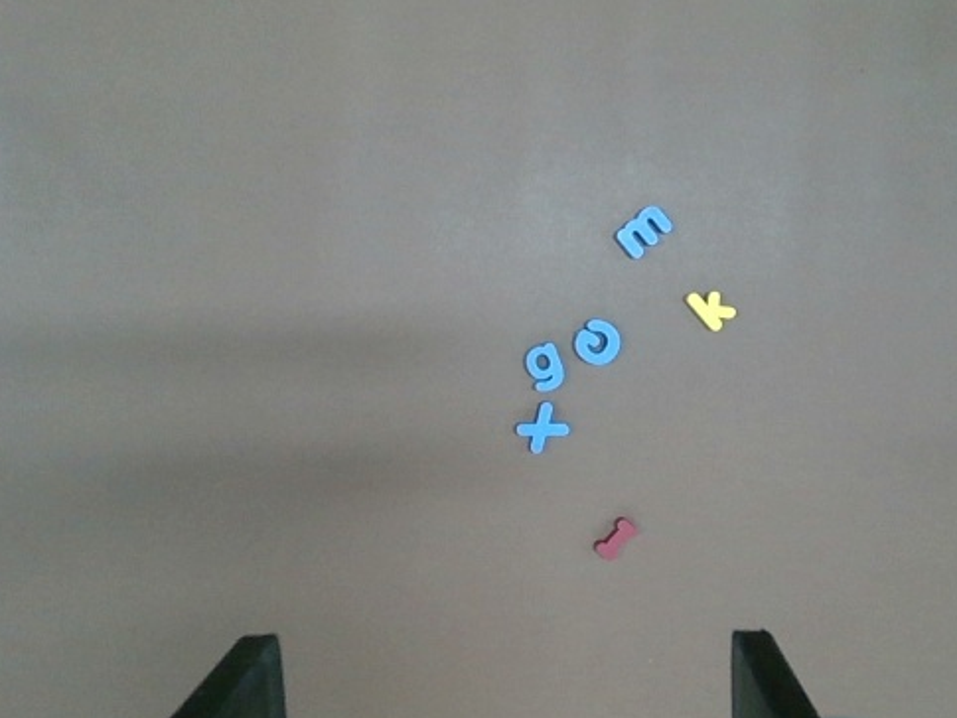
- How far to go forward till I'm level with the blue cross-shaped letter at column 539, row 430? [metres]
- About 0.386 m.
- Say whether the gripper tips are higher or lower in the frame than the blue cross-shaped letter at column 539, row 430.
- Lower.
